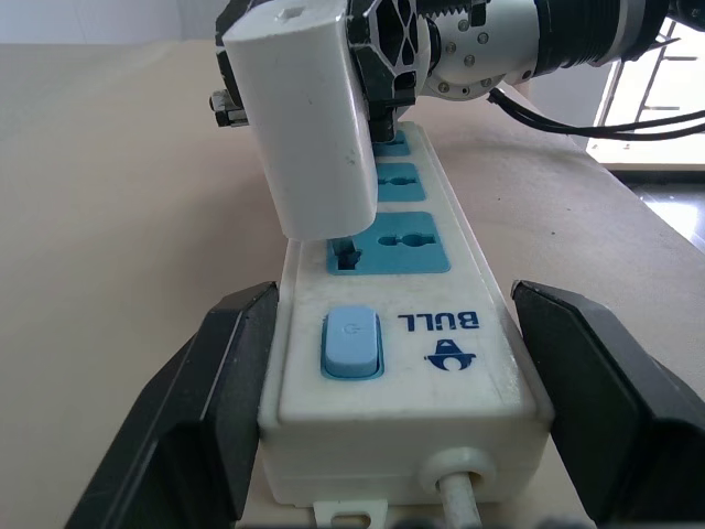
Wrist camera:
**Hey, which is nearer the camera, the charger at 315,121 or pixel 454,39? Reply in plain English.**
Weighing the charger at 315,121 against pixel 454,39 for camera distance, the nearer is the charger at 315,121.

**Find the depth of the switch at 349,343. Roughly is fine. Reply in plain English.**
In this image, the depth of the switch at 349,343 is roughly 4 inches.

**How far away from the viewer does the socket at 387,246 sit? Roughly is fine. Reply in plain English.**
The z-distance from the camera to the socket at 387,246 is 5 inches.

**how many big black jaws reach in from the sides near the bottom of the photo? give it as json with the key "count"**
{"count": 2}

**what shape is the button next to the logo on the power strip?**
rounded rectangle

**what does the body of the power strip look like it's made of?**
it looks like it's made of hard plastic.

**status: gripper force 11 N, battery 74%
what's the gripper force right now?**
11 N

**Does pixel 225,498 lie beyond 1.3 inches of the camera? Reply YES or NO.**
YES

